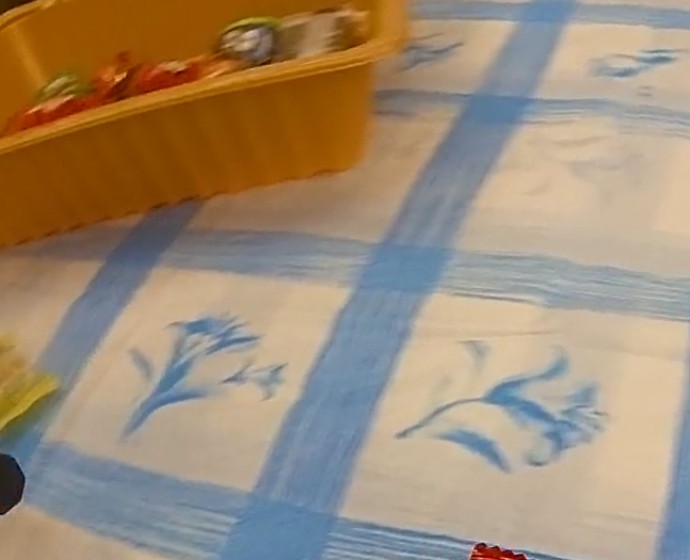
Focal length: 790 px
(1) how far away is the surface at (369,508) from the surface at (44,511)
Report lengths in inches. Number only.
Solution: 4.5
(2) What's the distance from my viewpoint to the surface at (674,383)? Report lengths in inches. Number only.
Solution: 8.7
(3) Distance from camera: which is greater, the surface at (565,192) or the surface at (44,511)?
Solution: surface at (565,192)
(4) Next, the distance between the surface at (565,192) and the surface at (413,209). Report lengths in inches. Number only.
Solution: 2.3
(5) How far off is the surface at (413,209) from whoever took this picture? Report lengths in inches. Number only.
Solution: 12.3
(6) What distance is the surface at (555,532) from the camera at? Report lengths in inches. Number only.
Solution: 7.7
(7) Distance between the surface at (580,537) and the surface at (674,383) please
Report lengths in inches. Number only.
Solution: 2.3
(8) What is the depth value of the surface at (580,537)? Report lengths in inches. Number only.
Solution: 7.6
